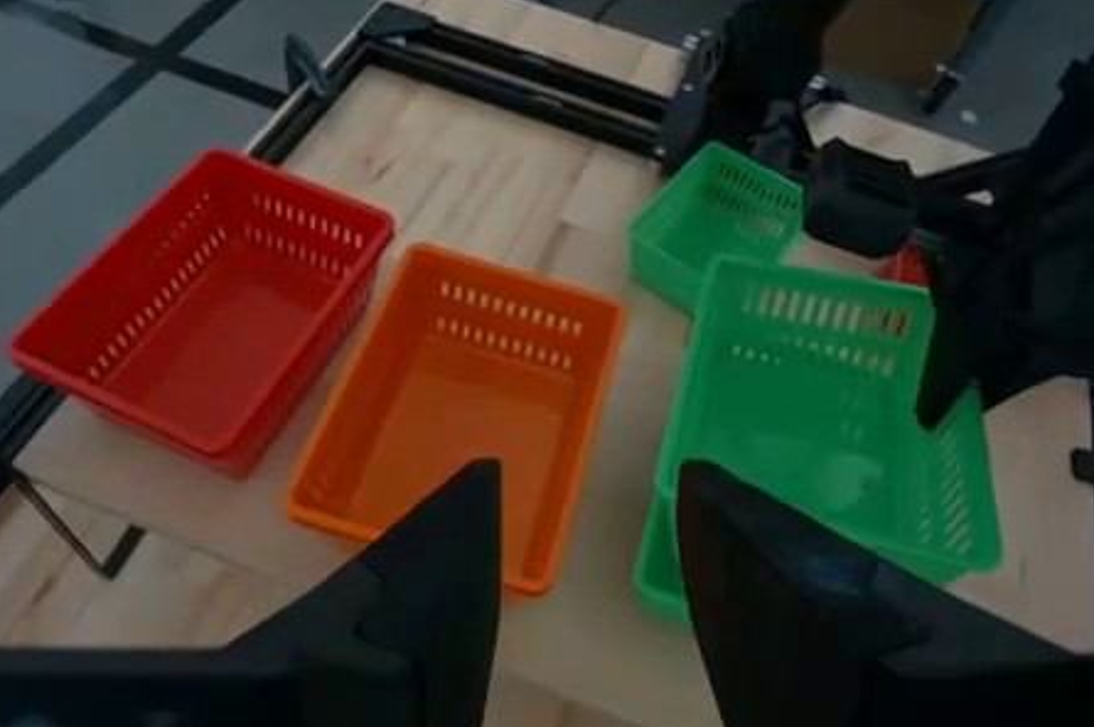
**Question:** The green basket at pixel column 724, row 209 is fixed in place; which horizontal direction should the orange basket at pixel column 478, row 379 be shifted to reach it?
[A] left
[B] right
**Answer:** [B] right

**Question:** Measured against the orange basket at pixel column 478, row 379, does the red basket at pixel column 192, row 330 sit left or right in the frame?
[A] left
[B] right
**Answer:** [A] left

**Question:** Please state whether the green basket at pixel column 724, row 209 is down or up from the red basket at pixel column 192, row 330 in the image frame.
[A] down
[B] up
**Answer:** [B] up

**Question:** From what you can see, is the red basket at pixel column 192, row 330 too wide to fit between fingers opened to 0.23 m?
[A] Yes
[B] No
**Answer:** [B] No

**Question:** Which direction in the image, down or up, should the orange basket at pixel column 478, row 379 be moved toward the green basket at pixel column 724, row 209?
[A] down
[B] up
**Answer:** [B] up

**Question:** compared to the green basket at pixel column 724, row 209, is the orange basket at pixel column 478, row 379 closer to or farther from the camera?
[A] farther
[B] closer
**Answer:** [B] closer

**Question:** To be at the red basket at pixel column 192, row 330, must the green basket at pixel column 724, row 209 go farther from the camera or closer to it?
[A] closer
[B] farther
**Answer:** [A] closer

